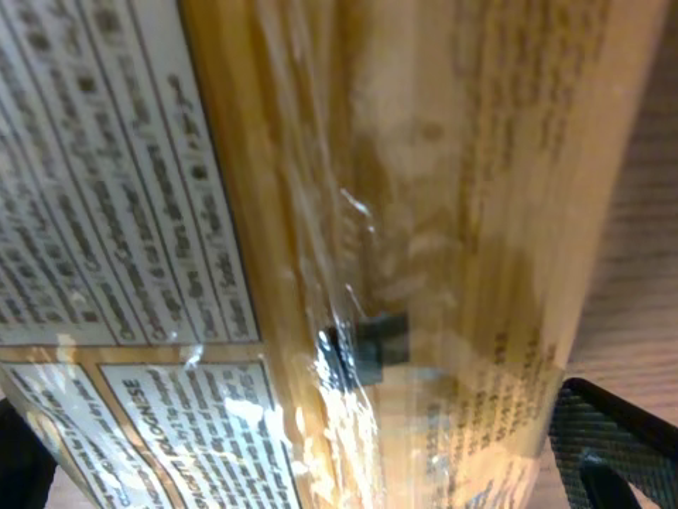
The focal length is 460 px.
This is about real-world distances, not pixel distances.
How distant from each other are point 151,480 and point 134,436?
0.01m

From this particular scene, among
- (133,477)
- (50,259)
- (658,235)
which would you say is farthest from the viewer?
(658,235)

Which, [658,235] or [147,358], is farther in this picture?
[658,235]

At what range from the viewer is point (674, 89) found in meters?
0.07

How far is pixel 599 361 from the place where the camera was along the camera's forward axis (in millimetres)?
109

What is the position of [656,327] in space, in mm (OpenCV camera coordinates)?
(69, 16, 104)

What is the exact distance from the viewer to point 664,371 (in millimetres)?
114

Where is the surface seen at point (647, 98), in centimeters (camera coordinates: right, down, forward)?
(4.8, -2.4, 7.3)

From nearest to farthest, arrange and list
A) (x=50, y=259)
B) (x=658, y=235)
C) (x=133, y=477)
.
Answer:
(x=50, y=259) < (x=133, y=477) < (x=658, y=235)

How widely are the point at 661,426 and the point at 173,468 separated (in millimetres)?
73

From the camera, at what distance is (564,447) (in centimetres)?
9.3

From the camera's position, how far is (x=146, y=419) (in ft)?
0.19

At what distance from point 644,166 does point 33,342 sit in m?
0.10

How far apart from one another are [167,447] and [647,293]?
9.6 cm

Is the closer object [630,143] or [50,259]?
[50,259]

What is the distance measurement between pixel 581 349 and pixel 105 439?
97mm

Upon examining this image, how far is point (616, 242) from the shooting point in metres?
0.09

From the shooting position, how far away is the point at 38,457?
8.3 centimetres

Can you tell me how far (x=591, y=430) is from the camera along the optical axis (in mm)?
83

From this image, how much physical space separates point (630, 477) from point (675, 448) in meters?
0.01

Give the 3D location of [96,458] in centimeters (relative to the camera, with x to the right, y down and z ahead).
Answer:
(-3.4, 2.9, 6.2)

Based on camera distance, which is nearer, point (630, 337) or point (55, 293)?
point (55, 293)

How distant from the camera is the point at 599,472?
3.36 inches
